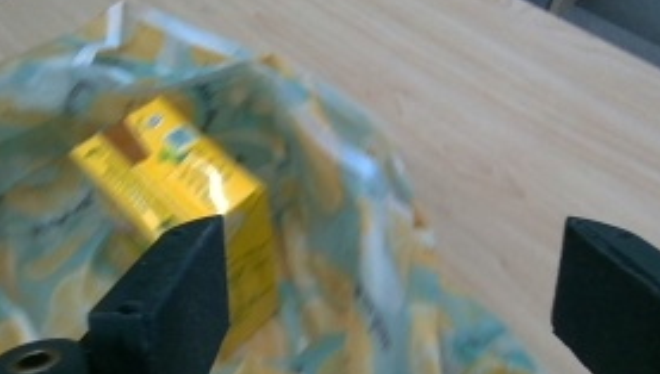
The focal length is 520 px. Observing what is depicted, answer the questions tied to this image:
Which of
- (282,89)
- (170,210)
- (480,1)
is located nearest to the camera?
(170,210)

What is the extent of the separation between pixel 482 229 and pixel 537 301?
5.1 centimetres

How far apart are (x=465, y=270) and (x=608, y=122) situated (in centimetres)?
16.9

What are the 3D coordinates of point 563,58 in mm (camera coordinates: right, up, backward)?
(182, 100, -401)

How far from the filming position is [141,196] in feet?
0.583

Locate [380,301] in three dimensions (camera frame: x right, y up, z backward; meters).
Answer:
(0.021, -0.049, -0.217)

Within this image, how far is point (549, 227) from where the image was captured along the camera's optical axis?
0.997 feet

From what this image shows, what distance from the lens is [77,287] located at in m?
0.245

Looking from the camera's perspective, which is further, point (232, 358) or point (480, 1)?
point (480, 1)

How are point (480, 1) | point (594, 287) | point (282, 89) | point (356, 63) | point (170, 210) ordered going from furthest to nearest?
point (480, 1), point (356, 63), point (282, 89), point (170, 210), point (594, 287)

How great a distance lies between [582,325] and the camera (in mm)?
88

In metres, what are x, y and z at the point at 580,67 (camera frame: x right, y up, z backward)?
(0.192, 0.091, -0.396)

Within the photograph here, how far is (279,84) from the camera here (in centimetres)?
23.6

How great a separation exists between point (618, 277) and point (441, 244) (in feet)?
0.715

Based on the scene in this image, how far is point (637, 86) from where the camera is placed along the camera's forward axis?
0.385 m

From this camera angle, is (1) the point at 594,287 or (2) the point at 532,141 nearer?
(1) the point at 594,287

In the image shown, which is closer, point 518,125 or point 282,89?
point 282,89

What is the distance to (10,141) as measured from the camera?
237 mm

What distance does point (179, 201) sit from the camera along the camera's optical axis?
0.176 meters

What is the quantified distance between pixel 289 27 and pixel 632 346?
0.376m

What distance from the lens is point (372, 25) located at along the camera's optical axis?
41.7 centimetres

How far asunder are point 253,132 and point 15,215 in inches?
4.93
